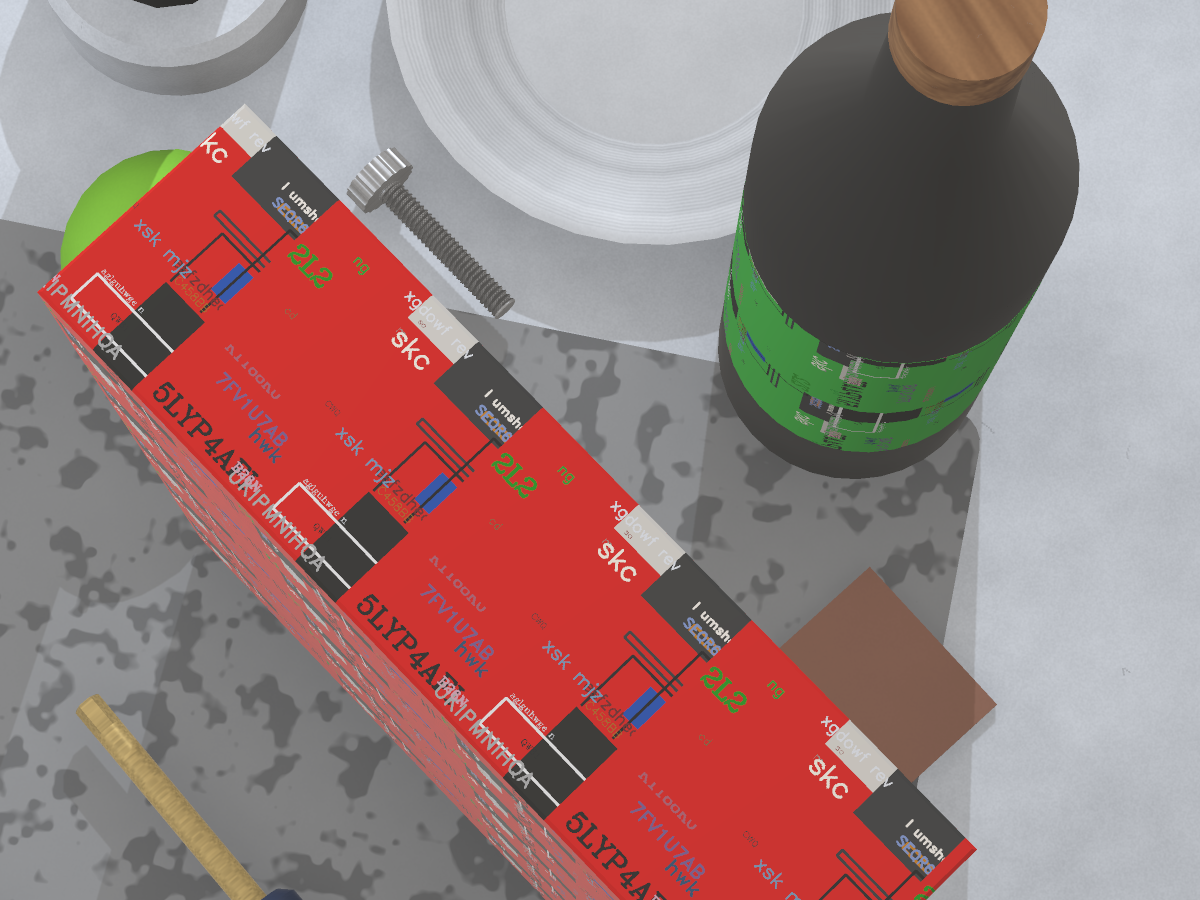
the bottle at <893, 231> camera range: 74.0 centimetres
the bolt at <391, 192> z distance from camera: 95.4 centimetres
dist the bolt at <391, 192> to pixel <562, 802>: 34.6 centimetres
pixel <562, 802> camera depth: 64.2 centimetres
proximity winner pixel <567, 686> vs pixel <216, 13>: pixel <567, 686>
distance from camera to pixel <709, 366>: 95.7 centimetres
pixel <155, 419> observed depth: 66.7 centimetres
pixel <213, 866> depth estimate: 91.4 centimetres
